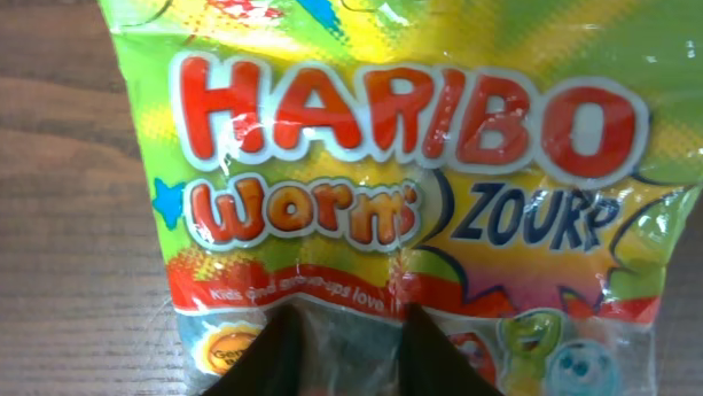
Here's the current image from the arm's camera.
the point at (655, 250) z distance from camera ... 0.09 m.
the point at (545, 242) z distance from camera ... 0.09 m.
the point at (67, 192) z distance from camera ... 0.11 m.
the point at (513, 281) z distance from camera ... 0.09 m.
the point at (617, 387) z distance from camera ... 0.10 m.
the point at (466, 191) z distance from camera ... 0.09 m.
